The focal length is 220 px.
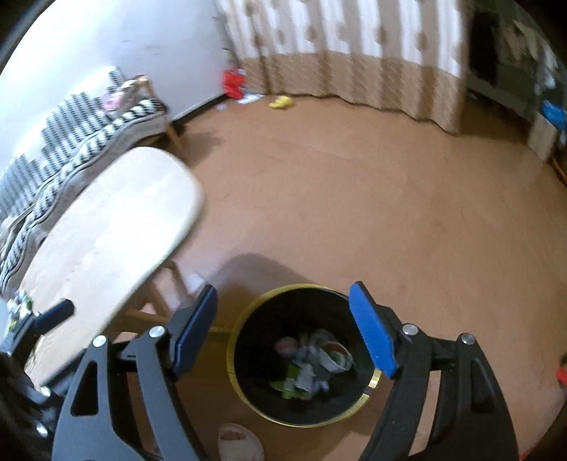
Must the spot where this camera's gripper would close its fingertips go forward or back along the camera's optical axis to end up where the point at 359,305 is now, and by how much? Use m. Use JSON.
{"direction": "back", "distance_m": 0.028}

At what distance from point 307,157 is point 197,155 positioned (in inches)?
29.71

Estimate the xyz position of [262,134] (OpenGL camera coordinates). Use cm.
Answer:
(-14.1, 61.4, -127.4)

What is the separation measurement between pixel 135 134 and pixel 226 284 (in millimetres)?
957

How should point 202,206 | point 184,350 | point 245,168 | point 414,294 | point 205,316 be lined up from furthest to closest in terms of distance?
point 245,168, point 414,294, point 202,206, point 205,316, point 184,350

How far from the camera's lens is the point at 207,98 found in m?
1.804

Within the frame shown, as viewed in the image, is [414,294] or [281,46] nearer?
[414,294]

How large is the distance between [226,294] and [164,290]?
0.273m

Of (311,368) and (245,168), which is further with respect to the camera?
(245,168)

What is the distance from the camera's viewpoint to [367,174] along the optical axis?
2.896 ft

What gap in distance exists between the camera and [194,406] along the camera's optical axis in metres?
0.449

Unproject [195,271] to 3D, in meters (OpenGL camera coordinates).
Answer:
(-0.326, -0.145, -0.740)

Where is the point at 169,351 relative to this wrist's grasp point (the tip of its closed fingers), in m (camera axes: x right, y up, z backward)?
(-0.045, -0.009, 0.064)

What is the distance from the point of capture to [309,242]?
72.8cm

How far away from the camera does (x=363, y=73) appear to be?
1.118 metres

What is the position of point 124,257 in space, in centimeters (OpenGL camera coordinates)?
(-20.7, -3.4, -22.4)

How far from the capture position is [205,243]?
0.815 metres

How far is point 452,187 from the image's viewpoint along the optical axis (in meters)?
0.751

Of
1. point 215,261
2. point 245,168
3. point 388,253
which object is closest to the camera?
point 388,253

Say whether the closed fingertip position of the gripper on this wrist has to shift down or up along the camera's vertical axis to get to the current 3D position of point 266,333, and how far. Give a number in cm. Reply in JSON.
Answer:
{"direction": "down", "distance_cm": 18.0}

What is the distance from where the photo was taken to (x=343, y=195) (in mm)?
832

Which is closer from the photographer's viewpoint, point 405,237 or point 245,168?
point 405,237

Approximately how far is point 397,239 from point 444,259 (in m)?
0.189

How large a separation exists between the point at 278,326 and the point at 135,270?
1.102 ft

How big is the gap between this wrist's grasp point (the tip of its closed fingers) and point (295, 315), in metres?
0.364

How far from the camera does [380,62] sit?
976 millimetres

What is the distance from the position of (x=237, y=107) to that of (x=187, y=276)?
164.5 cm
